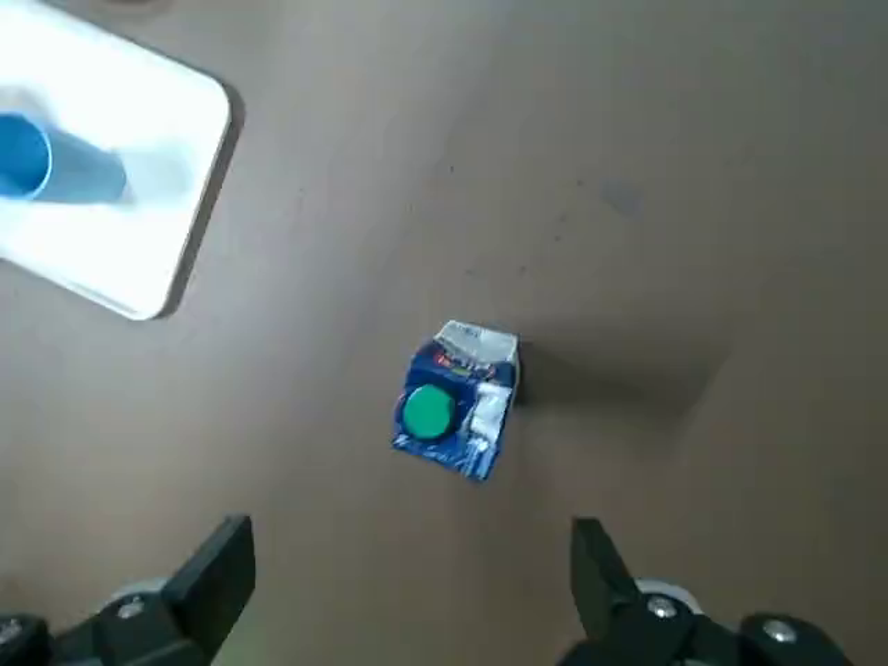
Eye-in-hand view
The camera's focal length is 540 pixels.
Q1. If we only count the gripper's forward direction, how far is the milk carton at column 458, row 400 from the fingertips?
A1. 198 mm

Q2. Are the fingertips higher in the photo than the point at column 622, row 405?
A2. no

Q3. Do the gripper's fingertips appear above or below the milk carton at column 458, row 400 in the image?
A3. below

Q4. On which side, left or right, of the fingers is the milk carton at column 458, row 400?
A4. right

